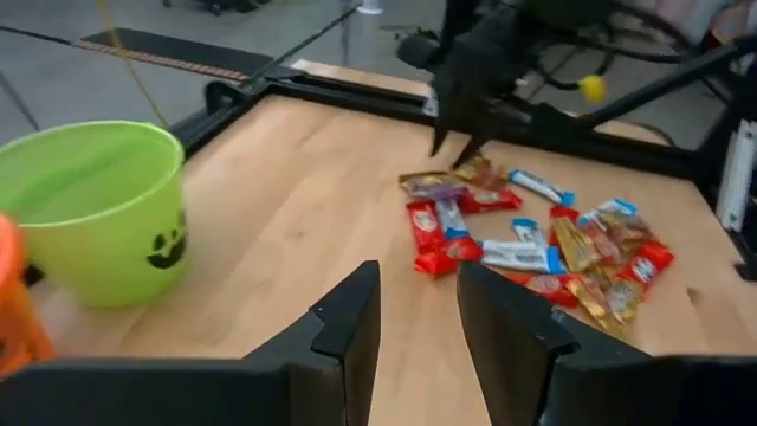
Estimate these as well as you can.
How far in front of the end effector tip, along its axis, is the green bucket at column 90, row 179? about 25.9 cm
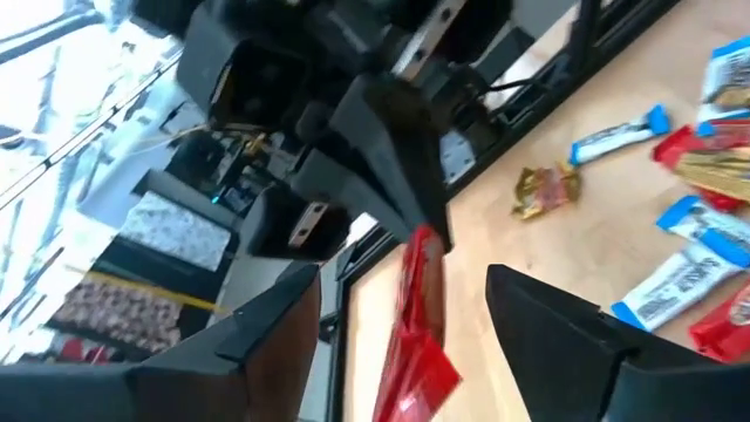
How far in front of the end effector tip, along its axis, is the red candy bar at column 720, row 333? about 10.0 cm
